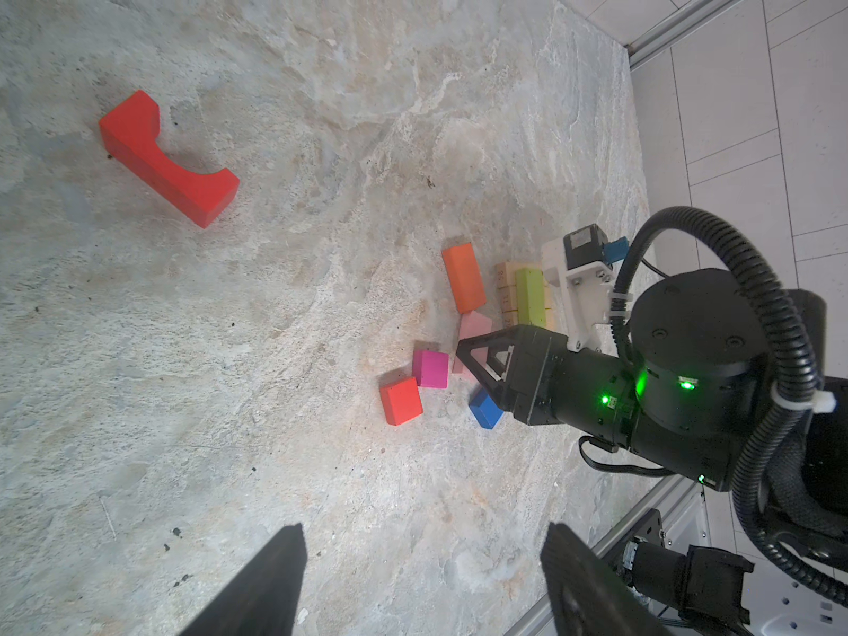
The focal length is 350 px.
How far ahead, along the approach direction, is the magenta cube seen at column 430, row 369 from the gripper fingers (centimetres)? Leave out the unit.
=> 20.6
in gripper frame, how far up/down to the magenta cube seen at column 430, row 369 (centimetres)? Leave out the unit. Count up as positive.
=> -7.5
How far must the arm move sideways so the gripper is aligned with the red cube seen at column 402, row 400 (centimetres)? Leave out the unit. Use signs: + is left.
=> 1.6
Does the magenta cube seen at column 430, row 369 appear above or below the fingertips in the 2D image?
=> above
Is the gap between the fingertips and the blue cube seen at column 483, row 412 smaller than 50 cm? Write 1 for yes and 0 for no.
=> 1
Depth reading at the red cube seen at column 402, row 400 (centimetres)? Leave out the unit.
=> 29.3
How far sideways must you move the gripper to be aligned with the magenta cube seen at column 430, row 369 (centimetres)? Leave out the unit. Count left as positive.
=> -0.8
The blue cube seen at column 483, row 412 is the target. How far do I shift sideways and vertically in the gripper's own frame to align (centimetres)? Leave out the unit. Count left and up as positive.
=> [-6.1, -12.9]
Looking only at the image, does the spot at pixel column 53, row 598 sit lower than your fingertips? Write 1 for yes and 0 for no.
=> 1
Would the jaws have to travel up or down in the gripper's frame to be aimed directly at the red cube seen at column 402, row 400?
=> down
